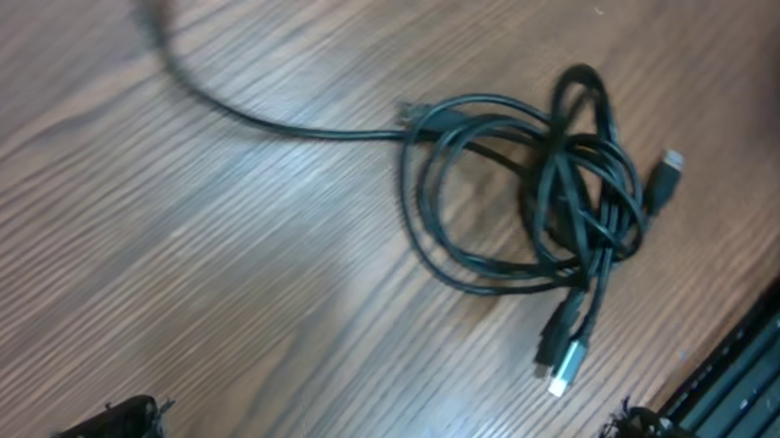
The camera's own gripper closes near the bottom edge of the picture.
Side of the plug at pixel (668, 172) with respect to the end effector: left or right?
Answer:
Right, judging by the image.
Let me know the depth of the plug at pixel (668, 172). [inches] Round it.
Answer:
That's 12 inches.
